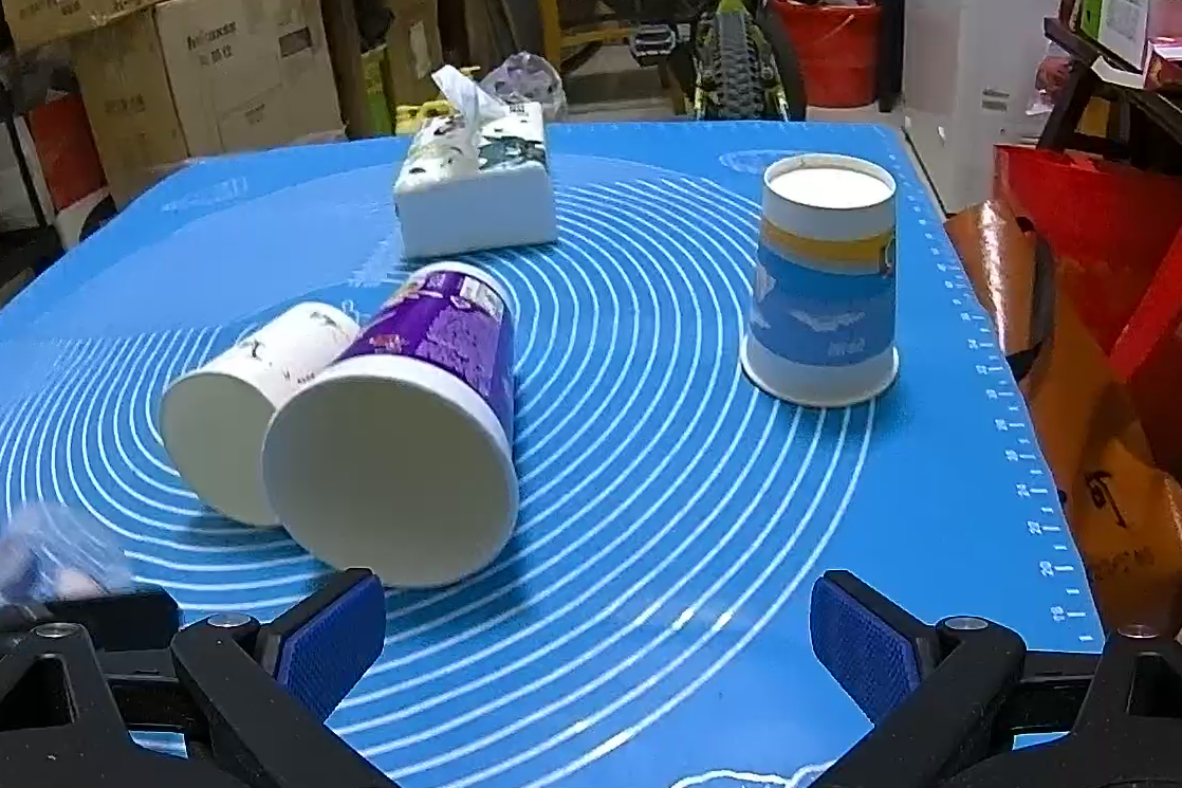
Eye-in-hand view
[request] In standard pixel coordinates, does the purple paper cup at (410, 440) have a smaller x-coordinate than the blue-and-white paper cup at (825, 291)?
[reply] yes
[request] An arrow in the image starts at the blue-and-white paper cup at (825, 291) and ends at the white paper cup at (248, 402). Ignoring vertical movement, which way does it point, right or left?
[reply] left
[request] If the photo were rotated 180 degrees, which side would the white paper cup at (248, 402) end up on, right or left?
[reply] right
